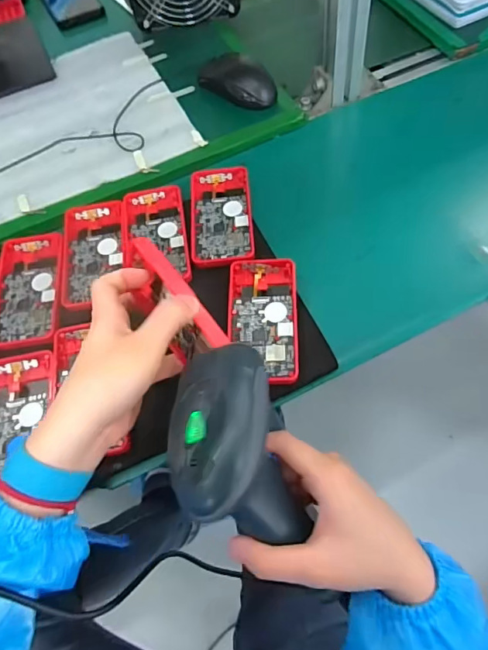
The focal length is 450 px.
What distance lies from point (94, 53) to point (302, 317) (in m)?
0.505

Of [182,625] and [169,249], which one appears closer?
[169,249]

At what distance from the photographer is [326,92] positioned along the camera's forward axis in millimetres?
543

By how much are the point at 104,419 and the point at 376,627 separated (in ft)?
0.740

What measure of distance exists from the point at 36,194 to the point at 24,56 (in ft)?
0.884

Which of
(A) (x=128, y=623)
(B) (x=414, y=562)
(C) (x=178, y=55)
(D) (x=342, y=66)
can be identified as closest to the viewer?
(B) (x=414, y=562)

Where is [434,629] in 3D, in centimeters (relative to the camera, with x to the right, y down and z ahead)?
(12.1, 19.1, 28.4)

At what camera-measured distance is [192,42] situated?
2.091ft

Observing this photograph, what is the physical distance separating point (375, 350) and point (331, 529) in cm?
18.8

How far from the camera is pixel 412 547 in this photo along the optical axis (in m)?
0.298

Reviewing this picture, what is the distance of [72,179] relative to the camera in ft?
1.726

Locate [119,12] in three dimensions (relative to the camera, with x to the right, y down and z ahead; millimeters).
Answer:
(-193, -493, 716)

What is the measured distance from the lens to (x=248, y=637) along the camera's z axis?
0.536 meters

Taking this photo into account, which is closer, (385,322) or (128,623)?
(385,322)

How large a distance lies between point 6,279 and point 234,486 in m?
0.340

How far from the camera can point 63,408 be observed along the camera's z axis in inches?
11.31

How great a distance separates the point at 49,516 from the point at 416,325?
34.0 centimetres

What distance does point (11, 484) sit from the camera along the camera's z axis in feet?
0.933

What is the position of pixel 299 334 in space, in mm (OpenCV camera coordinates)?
(51, 7, 405)

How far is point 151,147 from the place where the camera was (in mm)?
533

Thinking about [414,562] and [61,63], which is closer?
[414,562]

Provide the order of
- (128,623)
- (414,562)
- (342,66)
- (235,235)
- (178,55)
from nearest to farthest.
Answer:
(414,562) → (235,235) → (342,66) → (178,55) → (128,623)

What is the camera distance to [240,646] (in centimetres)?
53.7
